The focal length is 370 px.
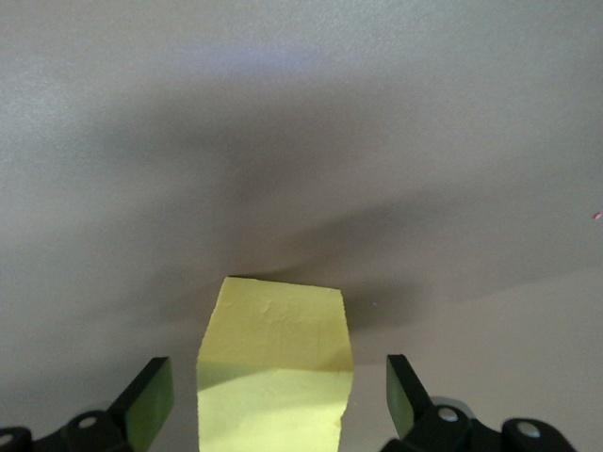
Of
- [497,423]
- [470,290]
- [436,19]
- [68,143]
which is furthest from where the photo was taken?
[497,423]

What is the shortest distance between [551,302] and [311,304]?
13.0cm

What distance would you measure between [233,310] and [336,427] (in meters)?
0.06

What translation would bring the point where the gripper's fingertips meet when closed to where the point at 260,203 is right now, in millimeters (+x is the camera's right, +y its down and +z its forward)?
(-9, -71, 7)

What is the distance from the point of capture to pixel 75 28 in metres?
0.14

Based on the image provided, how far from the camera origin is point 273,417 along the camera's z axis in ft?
0.46

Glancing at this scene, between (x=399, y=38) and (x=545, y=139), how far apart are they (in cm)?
7.7

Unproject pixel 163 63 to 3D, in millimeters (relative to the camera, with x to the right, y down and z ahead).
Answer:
(-56, -66, 145)

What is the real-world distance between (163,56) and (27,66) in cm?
5.6

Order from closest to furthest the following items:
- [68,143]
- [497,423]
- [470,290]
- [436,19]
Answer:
[436,19]
[68,143]
[470,290]
[497,423]

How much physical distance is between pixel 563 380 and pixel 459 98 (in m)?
0.18

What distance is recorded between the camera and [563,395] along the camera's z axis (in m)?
0.22

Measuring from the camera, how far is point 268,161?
16.2 cm

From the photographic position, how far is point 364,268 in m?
0.18

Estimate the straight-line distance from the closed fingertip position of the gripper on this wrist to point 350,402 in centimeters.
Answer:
9.1

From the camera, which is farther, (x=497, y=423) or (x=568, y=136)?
(x=497, y=423)

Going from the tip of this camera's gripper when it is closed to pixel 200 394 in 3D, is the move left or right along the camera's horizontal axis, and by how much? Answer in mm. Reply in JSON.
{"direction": "left", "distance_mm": 28}

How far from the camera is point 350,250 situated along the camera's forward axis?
0.18 m

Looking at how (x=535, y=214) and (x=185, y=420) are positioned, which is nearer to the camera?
(x=535, y=214)

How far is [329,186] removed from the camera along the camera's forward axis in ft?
0.55

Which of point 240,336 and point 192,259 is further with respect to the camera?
point 192,259

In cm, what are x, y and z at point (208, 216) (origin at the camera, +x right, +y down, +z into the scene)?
(-4.5, -0.5, 17.4)

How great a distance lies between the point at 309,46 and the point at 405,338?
0.16 metres

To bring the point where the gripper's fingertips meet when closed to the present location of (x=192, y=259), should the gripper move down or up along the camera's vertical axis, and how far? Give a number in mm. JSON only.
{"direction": "up", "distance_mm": 44}

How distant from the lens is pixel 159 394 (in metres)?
0.14

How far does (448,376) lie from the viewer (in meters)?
0.22

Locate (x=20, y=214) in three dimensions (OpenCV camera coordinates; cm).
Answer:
(-13.8, -0.6, 17.5)
